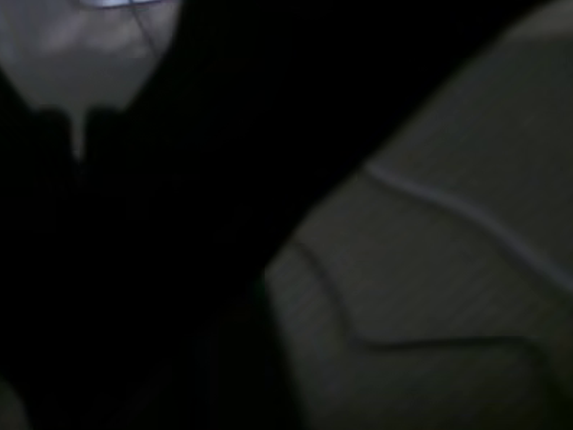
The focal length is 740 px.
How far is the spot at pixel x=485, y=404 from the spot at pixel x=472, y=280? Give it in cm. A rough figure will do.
The estimated distance from the spot at pixel x=472, y=280 to the spot at pixel x=485, y=404 is 11 cm.
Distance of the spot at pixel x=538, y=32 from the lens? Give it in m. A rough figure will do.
The range from the camera to the spot at pixel x=538, y=32 is 0.90 m.
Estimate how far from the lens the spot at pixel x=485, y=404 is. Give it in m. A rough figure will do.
The z-distance from the camera to the spot at pixel x=485, y=404 is 0.68 m.
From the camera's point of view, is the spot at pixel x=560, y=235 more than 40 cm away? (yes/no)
Yes.
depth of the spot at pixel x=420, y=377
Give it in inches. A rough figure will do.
The spot at pixel x=420, y=377 is at a depth of 27 in.
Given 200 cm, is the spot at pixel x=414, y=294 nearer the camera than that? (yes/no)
Yes.
